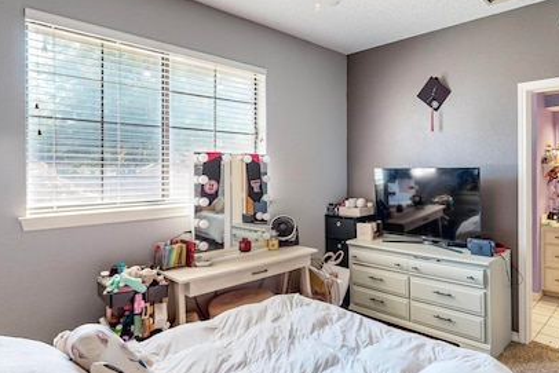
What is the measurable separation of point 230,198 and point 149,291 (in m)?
0.93

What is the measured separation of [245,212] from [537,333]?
270 cm

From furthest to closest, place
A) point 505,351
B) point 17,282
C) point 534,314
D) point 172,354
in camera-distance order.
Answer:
point 534,314, point 505,351, point 17,282, point 172,354

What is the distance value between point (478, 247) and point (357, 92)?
2075 mm

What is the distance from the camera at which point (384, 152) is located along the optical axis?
370cm

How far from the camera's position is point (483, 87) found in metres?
2.92

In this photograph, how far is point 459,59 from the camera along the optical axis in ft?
10.0

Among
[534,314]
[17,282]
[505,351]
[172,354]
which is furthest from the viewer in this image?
[534,314]

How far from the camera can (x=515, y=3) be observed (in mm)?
2582

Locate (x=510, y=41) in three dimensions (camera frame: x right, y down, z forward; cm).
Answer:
(191, -120, 274)

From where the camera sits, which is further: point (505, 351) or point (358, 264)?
point (358, 264)

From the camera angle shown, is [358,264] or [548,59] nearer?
[548,59]

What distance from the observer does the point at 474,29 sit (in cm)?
294

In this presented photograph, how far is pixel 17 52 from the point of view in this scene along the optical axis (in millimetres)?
2213

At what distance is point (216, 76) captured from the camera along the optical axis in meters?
3.08

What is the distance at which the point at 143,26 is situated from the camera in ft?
8.63

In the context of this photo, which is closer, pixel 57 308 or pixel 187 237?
pixel 57 308

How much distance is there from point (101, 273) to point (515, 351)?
3041 millimetres

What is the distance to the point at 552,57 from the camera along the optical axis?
2.53m

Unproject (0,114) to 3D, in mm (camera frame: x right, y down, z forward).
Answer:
(-1496, -399, 2180)

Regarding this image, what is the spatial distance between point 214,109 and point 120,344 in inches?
84.0

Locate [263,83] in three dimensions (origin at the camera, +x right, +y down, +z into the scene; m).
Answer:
(-0.12, -0.95, 3.33)

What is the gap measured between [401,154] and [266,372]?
104 inches
